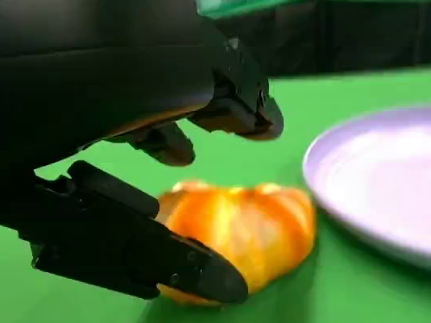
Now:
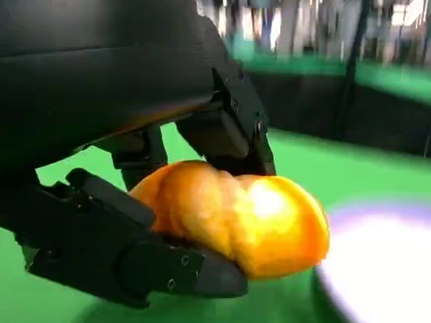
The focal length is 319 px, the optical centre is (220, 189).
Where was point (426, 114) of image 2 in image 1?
[409, 12]
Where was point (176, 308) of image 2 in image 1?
hidden
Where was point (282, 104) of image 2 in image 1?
[261, 43]
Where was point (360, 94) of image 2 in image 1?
[337, 10]
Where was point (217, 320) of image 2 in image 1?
hidden
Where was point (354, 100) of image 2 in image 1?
[332, 18]
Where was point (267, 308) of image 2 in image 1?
hidden
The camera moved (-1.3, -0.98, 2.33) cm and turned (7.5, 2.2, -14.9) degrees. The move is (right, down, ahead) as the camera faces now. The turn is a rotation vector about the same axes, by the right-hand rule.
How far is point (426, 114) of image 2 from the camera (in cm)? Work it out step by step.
In image 1: (409, 12)
Lens distortion: too large to triangulate
Estimated depth ≈ 85.5 cm
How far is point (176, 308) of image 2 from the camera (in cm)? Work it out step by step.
In image 1: hidden, so can't triangulate
Estimated depth ≈ 17.6 cm
